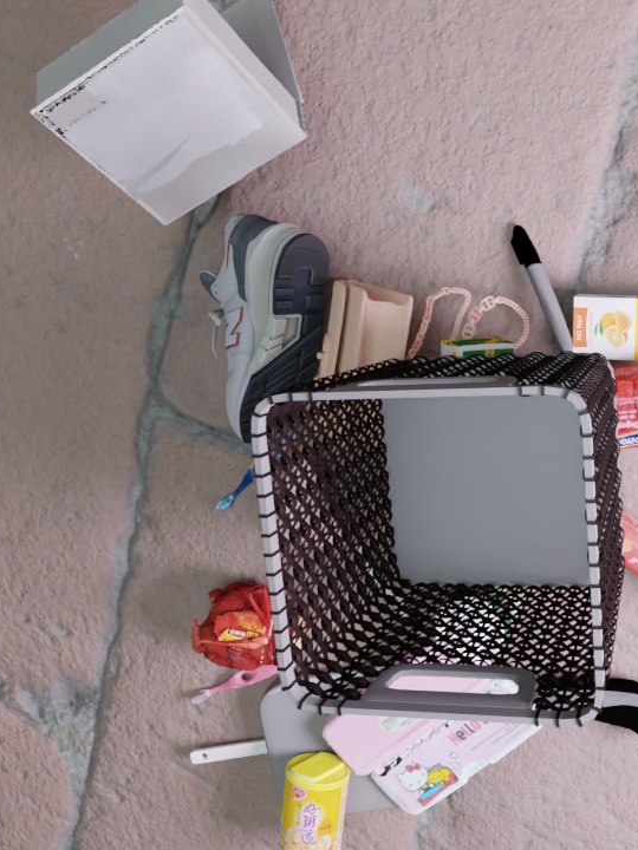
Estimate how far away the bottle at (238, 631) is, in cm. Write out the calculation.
Edges: (240, 580), (240, 671)
Physical size parallel to the image plane ≈ 9.5 cm
Size in pixels = 671 - 580 = 91 px
Focal length ≈ 1080 px
Distance = focal length × physical size / size in pixels = 1080 × 9.5 / 91 = 112.7 cm
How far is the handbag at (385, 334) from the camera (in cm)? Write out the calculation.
Edges: (318, 353), (530, 321)
Physical size parallel to the image plane ≈ 21.3 cm
Size in pixels = √((530 - 318)² + (353 - 321)²) = 214 px
Distance = focal length × physical size / size in pixels = 1080 × 21.3 / 214 = 107.5 cm
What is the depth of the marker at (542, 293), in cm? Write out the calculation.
Edges: (513, 225), (571, 352)
Physical size parallel to the image plane ≈ 13.2 cm
Size in pixels = √((571 - 513)² + (352 - 225)²) = 140 px
Distance = focal length × physical size / size in pixels = 1080 × 13.2 / 140 = 101.8 cm
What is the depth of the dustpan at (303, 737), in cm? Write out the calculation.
Edges: (200, 748), (392, 808)
Physical size parallel to the image plane ≈ 22.2 cm
Size in pixels = √((392 - 200)² + (808 - 748)²) = 201 px
Distance = focal length × physical size / size in pixels = 1080 × 22.2 / 201 = 119.3 cm
